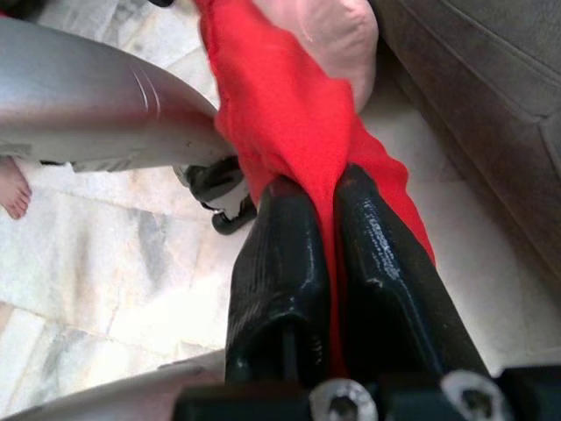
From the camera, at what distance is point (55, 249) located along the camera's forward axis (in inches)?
35.47

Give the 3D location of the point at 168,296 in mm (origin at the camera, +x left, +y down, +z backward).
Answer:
(238, 191, -743)

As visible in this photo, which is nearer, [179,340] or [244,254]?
[244,254]

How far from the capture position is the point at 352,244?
6.2cm

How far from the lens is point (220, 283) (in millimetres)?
703

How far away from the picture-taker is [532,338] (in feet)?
1.760

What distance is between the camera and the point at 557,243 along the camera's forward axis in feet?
1.291

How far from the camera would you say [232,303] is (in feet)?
0.216

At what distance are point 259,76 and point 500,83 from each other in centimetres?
35.5

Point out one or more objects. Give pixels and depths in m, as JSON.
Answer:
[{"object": "floor", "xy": [114, 263], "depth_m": 0.820}]

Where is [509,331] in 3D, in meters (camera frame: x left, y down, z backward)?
(-0.360, 0.197, -0.549)

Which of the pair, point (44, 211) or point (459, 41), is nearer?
point (459, 41)

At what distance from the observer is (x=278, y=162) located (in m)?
0.080

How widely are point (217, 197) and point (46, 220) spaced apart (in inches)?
27.70

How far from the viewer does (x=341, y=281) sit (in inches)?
2.48

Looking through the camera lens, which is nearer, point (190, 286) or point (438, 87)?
point (438, 87)

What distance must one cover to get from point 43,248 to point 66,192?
6.20 inches

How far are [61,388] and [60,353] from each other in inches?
3.06
